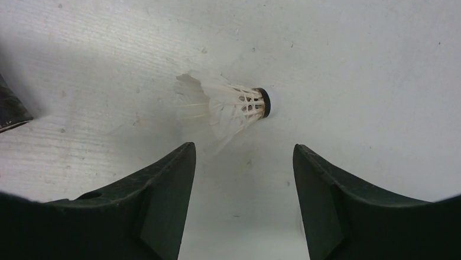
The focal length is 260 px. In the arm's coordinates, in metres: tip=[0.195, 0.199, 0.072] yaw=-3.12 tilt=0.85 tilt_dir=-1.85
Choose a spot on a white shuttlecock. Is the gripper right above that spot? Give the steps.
White shuttlecock: at (239, 110)
Where the gripper would land: (216, 132)
Gap right in the picture ≈ 0.008 m
Gap up in the picture ≈ 0.020 m
Picture right, in the arm's axes = (cos(yaw), sin(yaw)) = (cos(-3.12), sin(-3.12)) = (-1.000, -0.022)
Picture up, in the arm's axes = (-sin(yaw), cos(yaw)) = (0.022, -1.000)
Move = gap right × picture right + gap up × picture up = 0.008 × (-1.000, -0.022) + 0.020 × (0.022, -1.000) = (-0.008, -0.020) m
Target = tip + move = (0.195, 0.199) + (-0.008, -0.020) = (0.187, 0.179) m
Distance to move = √((-0.008)² + (-0.020)²) = 0.022 m
Lined up (within 0.02 m)? 0.022 ≥ 0.02, so no
